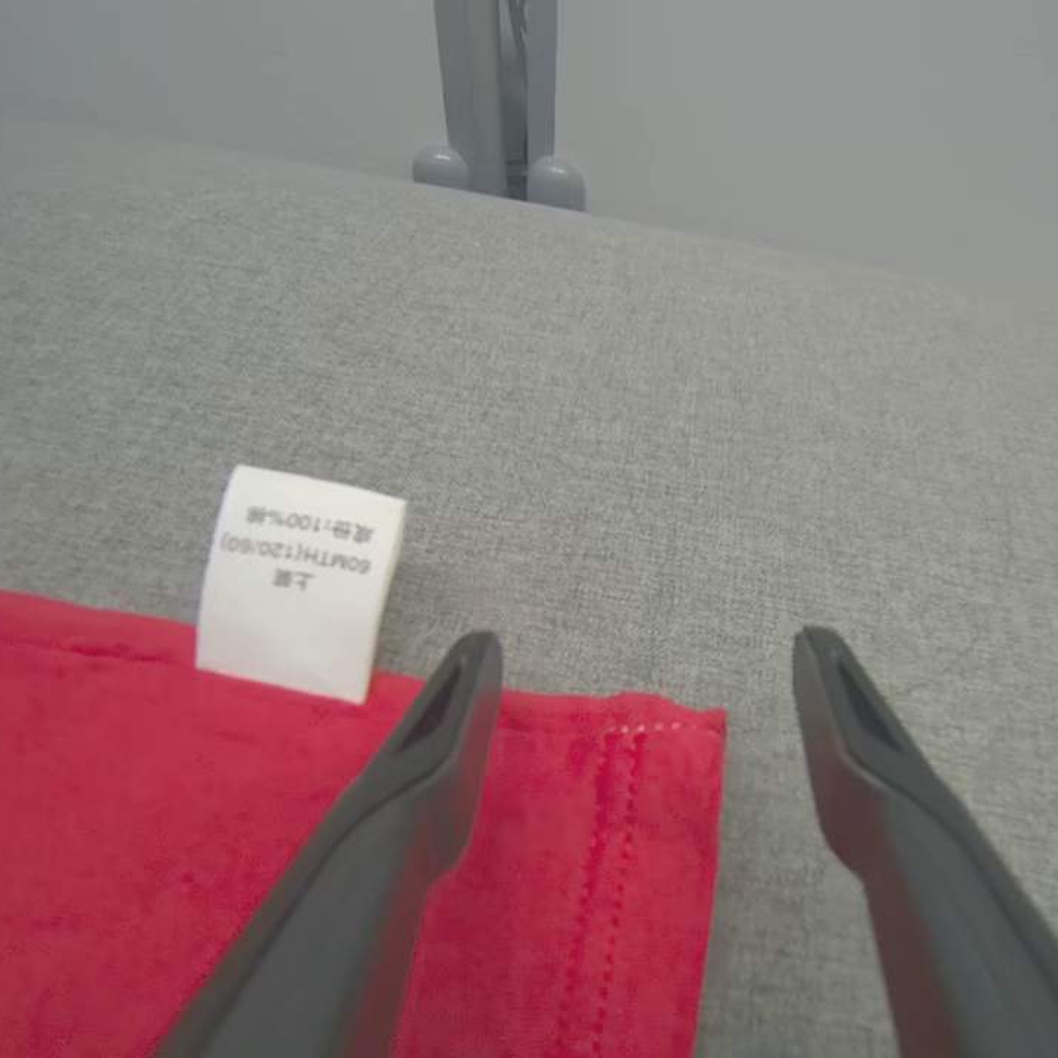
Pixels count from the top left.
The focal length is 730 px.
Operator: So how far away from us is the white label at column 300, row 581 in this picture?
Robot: ~10.2 centimeters
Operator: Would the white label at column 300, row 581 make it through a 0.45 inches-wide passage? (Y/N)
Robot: N
